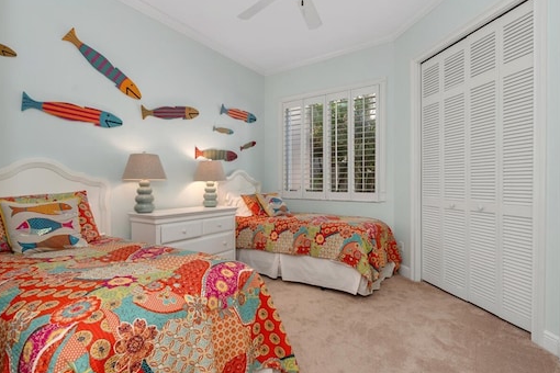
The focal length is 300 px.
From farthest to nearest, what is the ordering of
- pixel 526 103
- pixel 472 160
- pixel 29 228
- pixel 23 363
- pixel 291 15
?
pixel 291 15, pixel 472 160, pixel 526 103, pixel 29 228, pixel 23 363

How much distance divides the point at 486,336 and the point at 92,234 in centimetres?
285

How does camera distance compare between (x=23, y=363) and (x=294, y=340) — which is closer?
(x=23, y=363)

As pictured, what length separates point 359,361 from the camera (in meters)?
1.79

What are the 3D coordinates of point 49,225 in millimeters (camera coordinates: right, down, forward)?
(-1429, 242, 1808)

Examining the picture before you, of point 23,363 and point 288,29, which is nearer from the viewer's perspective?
point 23,363

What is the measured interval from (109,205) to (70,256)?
1.06 m

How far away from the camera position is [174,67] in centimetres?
327

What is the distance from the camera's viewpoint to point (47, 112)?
225 cm

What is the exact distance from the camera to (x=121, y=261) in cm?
156

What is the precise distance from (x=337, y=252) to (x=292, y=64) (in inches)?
115

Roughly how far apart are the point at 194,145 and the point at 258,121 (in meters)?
1.38

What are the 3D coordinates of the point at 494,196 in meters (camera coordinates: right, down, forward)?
(1.71, 0.08, 2.42)

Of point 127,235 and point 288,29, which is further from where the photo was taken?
point 288,29

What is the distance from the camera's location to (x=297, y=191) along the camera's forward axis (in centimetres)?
444

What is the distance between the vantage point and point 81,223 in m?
2.06

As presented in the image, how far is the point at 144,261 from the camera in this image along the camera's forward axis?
5.03 ft

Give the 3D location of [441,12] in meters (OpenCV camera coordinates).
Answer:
(1.53, -1.65, 2.85)

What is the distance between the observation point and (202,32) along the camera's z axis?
345cm

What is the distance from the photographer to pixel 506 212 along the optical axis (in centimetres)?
231

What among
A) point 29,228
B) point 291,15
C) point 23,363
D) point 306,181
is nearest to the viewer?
point 23,363

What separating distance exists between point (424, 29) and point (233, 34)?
2.09 metres

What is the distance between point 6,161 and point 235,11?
2.39 metres
